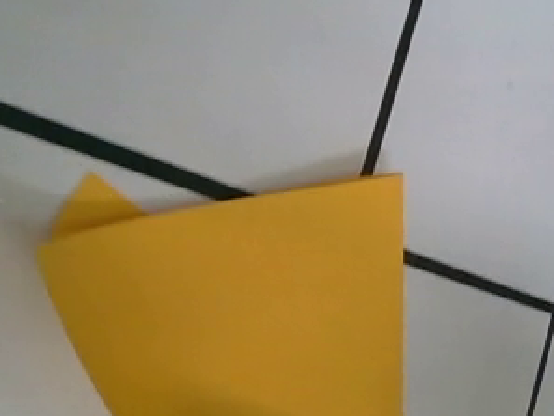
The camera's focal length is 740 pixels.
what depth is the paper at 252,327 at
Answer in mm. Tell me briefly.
It's about 162 mm away.
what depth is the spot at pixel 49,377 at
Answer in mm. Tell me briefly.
It's about 139 mm away.
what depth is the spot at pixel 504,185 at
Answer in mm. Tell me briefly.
It's about 213 mm away.
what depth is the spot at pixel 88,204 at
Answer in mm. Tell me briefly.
It's about 140 mm away.
